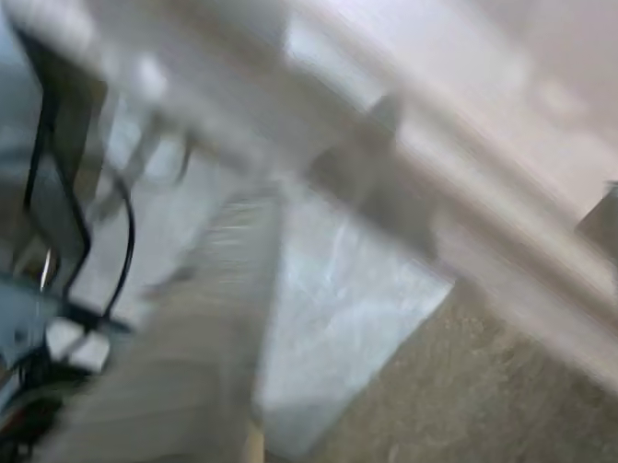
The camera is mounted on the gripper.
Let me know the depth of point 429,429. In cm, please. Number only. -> 67.6
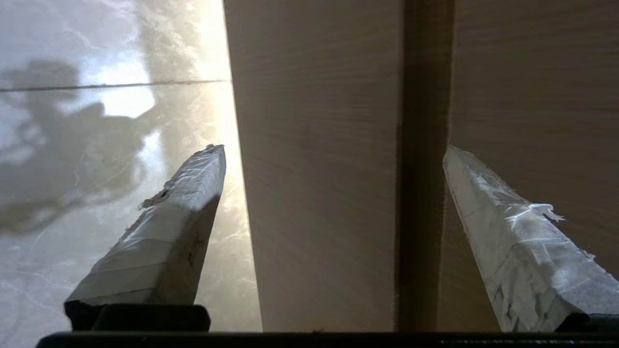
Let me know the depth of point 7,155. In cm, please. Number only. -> 39.5
